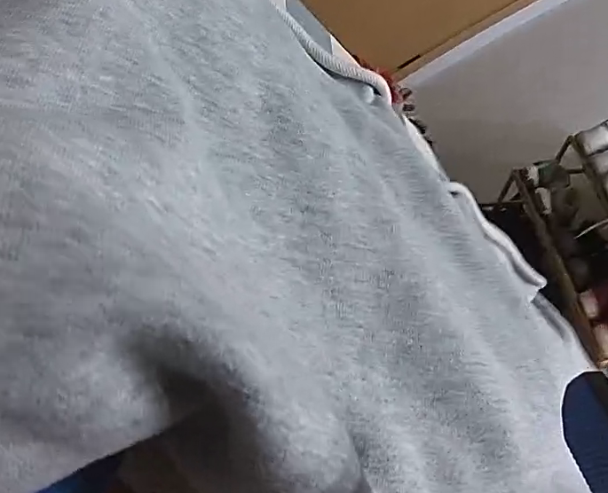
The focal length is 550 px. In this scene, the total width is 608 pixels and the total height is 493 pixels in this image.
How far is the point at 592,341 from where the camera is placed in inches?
52.11

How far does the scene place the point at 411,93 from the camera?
2.59 metres

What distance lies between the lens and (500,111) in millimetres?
2209

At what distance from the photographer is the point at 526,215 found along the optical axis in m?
1.68

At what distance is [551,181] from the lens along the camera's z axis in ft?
5.30

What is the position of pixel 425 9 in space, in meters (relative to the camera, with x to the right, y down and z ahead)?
(0.524, -1.044, 2.202)

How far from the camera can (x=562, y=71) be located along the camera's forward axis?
206.3cm

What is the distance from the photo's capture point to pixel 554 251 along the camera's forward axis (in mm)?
1498

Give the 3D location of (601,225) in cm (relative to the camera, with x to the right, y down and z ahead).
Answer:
(86.7, -5.6, 143.2)

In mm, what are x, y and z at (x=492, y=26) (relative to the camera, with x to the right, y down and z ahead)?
(865, -1026, 2287)

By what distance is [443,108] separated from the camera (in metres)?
2.44

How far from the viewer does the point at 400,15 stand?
7.274ft
